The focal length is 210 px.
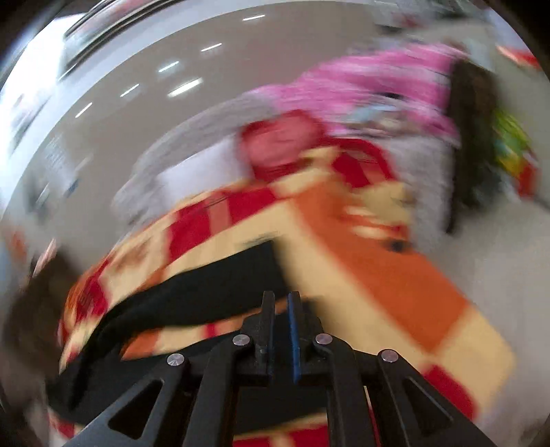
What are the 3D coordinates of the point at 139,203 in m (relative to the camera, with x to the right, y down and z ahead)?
(-0.727, -0.212, 0.943)

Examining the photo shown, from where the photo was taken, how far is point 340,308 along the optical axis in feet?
0.63

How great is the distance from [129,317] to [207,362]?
0.30 m

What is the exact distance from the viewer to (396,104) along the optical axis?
1.769ft

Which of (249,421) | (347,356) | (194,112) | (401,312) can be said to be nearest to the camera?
(347,356)

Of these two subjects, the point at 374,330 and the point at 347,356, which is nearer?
the point at 347,356

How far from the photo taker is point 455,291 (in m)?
0.14

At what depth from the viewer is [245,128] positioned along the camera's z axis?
0.94m

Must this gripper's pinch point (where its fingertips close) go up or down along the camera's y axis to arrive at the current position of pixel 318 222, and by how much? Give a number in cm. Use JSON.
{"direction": "up", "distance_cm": 6.6}

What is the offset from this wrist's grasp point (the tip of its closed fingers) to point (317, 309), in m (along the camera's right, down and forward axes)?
(0.040, 0.031, 0.075)

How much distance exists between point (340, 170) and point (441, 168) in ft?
1.47

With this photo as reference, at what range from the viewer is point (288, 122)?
2.853 ft

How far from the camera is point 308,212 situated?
13.29 inches

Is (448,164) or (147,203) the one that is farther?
(147,203)

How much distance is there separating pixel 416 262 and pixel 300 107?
3.367ft

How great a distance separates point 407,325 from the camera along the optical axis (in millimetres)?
143

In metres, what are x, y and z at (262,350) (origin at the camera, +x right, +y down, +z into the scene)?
(-0.006, 0.042, 0.076)

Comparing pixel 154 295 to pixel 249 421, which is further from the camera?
pixel 154 295

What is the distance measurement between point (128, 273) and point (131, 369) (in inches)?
10.81

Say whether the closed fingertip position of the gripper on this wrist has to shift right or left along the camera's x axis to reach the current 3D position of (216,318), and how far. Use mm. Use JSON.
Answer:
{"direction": "left", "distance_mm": 73}

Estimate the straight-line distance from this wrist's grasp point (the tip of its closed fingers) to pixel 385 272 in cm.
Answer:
12.6

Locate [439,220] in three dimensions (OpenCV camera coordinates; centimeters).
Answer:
(68.6, -9.8, 70.0)

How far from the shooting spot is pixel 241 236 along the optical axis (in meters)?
0.36

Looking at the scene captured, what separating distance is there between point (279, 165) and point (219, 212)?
535 millimetres

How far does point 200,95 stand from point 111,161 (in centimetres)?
74.8

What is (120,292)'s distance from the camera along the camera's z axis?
39.0 centimetres

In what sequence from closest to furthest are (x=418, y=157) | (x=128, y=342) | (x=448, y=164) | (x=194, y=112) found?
(x=128, y=342) → (x=418, y=157) → (x=448, y=164) → (x=194, y=112)
